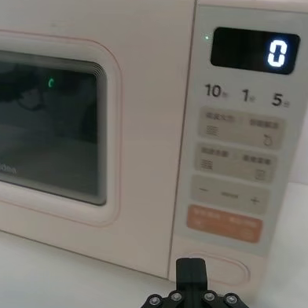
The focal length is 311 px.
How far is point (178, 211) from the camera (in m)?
0.267
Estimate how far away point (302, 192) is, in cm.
49.2
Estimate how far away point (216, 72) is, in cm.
21.4
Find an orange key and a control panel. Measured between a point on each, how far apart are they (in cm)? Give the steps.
Orange key: pixel (227, 224), depth ≈ 26.1 cm
Control panel: pixel (235, 269), depth ≈ 27.8 cm
Difference in the image plane ≈ 4.6 cm
Depth difference = 27.8 − 26.1 = 1.7 cm
Distance = √(difference in the image plane² + depth difference²) = √(4.6² + 1.7²) = 4.9 cm
